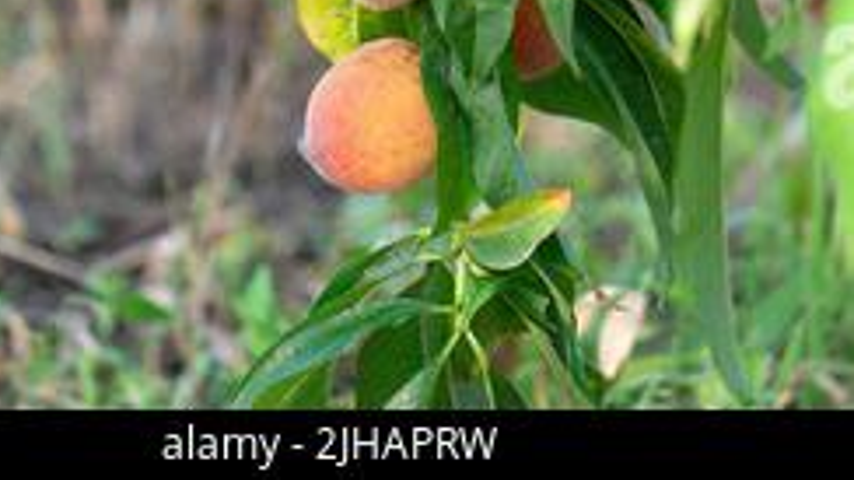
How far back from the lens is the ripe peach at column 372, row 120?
1.70m.
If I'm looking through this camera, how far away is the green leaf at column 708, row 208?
1.64m.
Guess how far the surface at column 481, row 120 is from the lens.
1.70m.
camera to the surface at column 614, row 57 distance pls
1.76m.
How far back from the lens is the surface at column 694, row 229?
1.64m.
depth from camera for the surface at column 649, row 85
1.77m.
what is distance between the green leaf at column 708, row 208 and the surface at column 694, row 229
0.01m.
